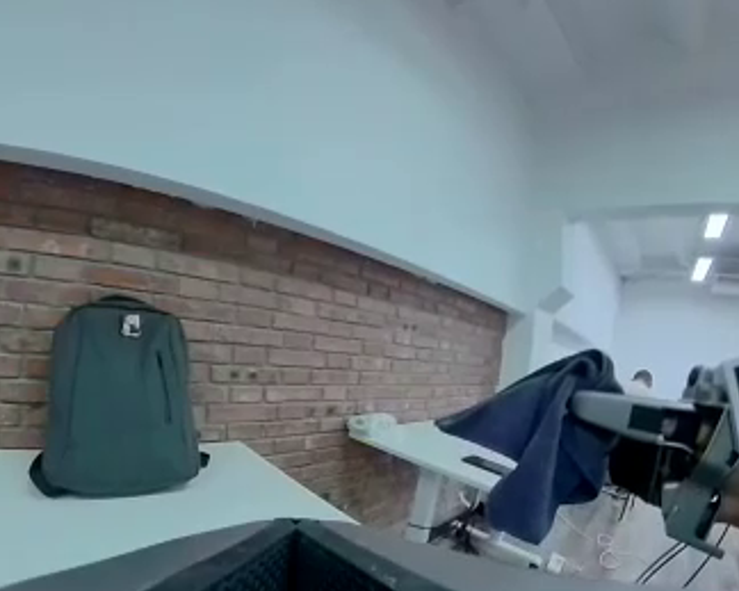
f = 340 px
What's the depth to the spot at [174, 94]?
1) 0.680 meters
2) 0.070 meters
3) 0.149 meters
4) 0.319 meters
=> 1
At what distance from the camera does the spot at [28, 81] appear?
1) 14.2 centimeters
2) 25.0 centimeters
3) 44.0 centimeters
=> 3
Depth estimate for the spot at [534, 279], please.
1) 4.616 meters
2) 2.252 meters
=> 2
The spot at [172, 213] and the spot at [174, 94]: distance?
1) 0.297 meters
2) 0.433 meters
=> 1
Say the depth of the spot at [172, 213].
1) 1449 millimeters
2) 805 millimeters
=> 2
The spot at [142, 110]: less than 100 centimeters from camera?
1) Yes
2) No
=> 1
